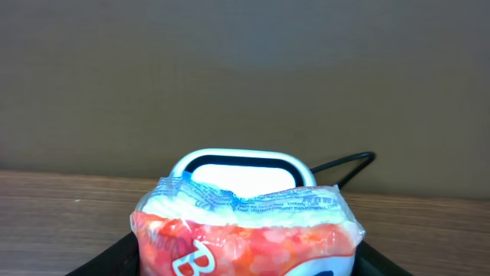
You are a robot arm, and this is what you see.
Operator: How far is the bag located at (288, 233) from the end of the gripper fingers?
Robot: Something like 33 mm.
